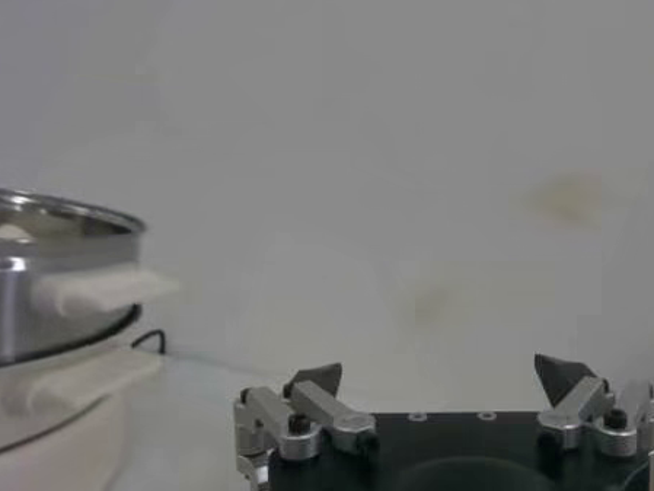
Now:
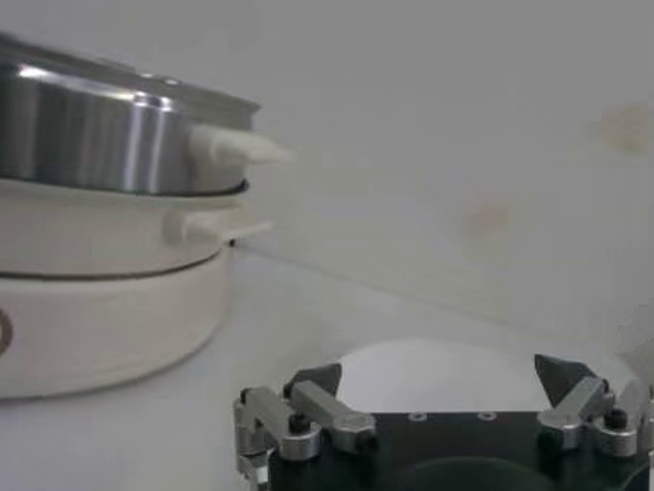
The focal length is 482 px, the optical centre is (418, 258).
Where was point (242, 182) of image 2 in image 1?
[130, 313]
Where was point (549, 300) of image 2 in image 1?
[505, 381]
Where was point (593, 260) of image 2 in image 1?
[545, 334]
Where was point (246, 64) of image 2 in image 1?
[166, 165]
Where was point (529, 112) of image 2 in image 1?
[460, 190]
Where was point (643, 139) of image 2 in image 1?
[579, 206]
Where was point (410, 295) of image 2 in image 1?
[356, 389]
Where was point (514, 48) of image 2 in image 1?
[438, 128]
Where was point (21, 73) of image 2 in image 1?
out of view
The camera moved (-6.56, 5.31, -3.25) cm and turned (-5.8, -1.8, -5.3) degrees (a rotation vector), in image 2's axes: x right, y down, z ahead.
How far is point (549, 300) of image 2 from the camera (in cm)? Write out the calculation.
Match in image 1: (505, 381)
Lens distortion: small
Without the rotation = (505, 381) rotated by (5.8, 1.8, 5.3) degrees = (509, 339)
Parallax in x = 509 - 549 = -40 px
Pixels from centre = 509 - 418 = 91 px
Depth = (focal length * move right - pixels from centre * move ahead) / parallax = (482 * (-6.56) - 91 * (-3.25)) / (-40) = (-3161.92 - (-295.75)) / (-40) = -2866.17 / (-40) = 71.7 cm
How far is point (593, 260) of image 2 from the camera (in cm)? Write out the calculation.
Match in image 1: (545, 334)
Lens distortion: small
Without the rotation = (545, 334) rotated by (5.8, 1.8, 5.3) degrees = (554, 297)
Parallax in x = 554 - 593 = -39 px
Pixels from centre = 554 - 418 = 136 px
Depth = (focal length * move right - pixels from centre * move ahead) / parallax = (482 * (-6.56) - 136 * (-3.25)) / (-39) = (-3161.92 - (-442)) / (-39) = -2719.92 / (-39) = 69.7 cm
